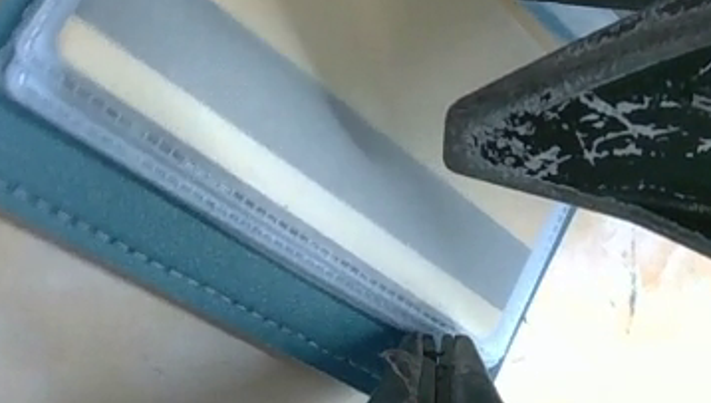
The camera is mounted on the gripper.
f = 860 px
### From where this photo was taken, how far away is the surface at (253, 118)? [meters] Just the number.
0.13

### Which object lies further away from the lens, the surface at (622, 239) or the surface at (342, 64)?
surface at (622, 239)

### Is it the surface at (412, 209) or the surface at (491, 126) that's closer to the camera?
surface at (491, 126)

